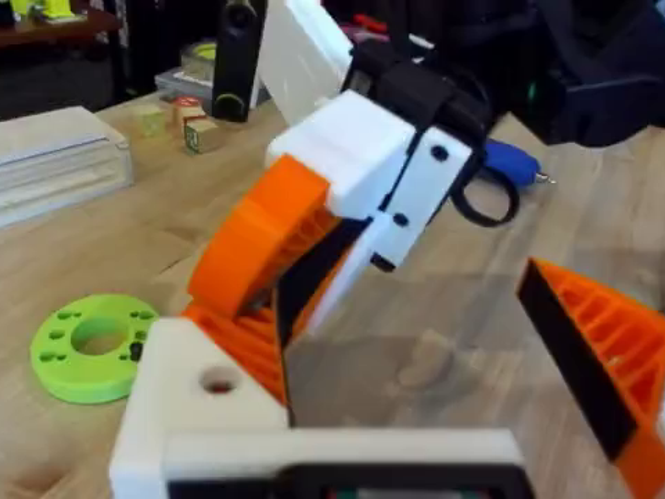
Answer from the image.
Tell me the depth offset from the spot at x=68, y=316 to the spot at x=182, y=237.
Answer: 117mm.
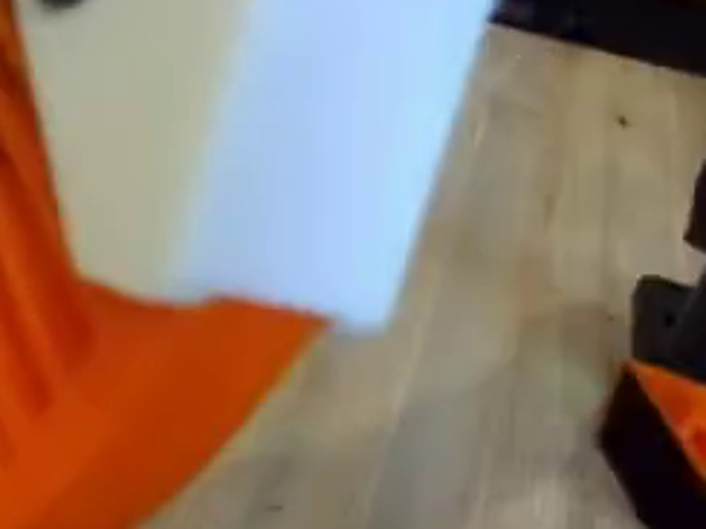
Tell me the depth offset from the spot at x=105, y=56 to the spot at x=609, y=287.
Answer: 514mm.
